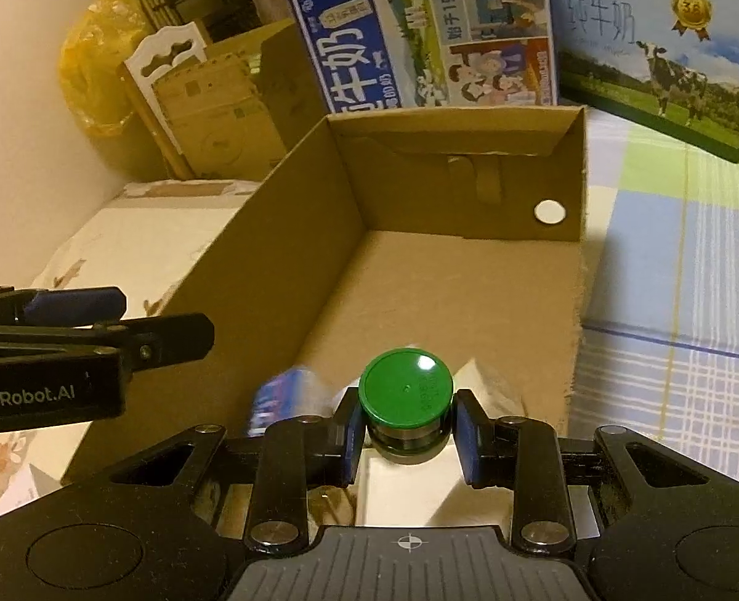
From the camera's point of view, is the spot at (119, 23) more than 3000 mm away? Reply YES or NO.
NO

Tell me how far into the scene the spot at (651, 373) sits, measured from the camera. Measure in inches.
10.6 in

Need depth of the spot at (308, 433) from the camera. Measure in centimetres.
10.2 cm

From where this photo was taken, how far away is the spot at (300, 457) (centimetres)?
8.4 cm

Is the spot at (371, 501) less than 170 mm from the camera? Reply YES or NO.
NO

